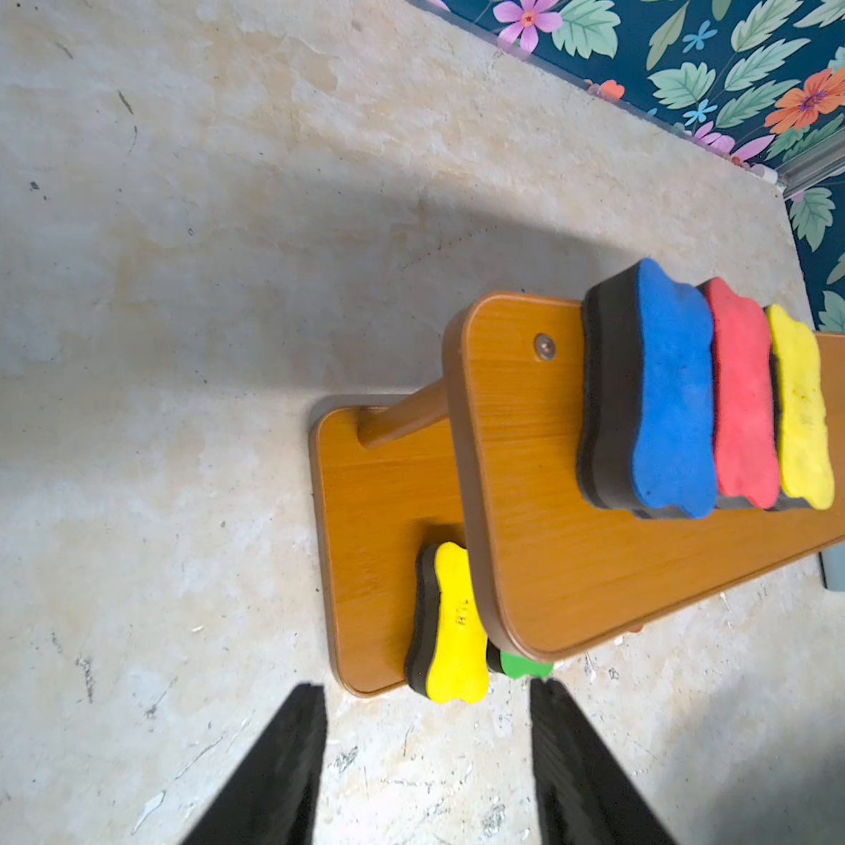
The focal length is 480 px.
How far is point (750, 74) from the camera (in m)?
0.50
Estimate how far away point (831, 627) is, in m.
0.51
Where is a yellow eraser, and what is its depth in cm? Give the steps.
Pixel: (804, 445)
Edge pixels: (791, 318), (810, 504)
Span in the image = sqrt((810 - 791)^2 + (504 - 318)^2) = 187 px
Actual span ≈ 6.8 cm
Depth = focal length * actual span / span in the image = 480 * 6.8 / 187 = 17.5 cm
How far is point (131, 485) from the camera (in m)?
0.21
